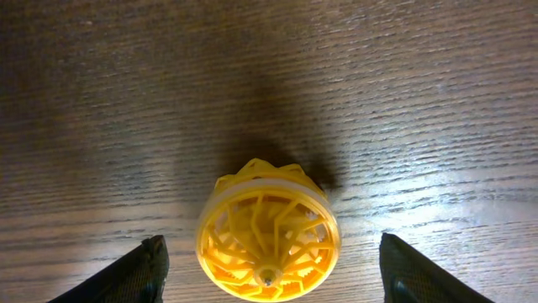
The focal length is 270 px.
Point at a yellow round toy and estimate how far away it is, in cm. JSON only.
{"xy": [270, 245], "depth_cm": 8.9}
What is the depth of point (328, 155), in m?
0.109
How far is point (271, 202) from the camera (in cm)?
9.0
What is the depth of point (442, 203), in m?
0.116
